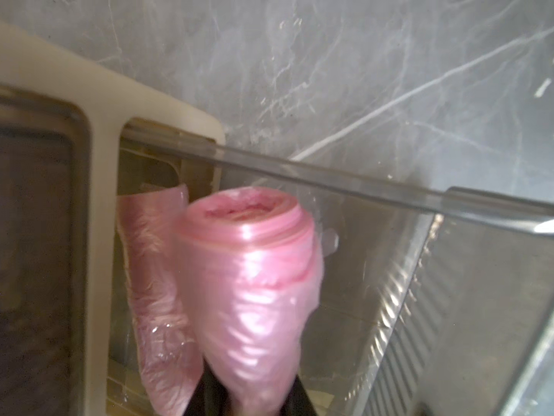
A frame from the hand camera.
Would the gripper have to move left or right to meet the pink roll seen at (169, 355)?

Confirmed: left.

